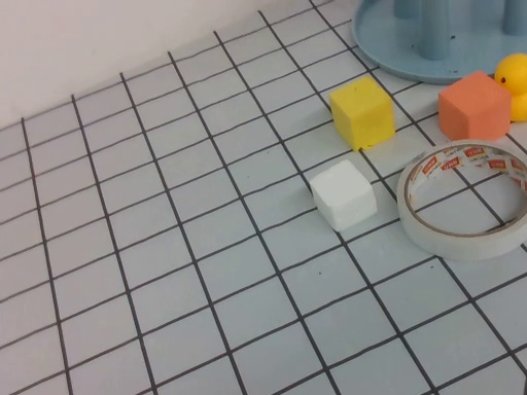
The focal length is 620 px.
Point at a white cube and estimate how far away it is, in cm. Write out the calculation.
Position in the image: (344, 195)
Endpoints: (328, 168), (359, 222)
Apparent size = √((359 - 328)² + (222 - 168)²) = 62 px
True size ≈ 4.2 cm
Distance from the camera = focal length · true size / apparent size = 620 · 4.2 / 62 = 42.0 cm
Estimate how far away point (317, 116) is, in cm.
51.1
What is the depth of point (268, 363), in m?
0.371
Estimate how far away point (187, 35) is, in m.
0.606
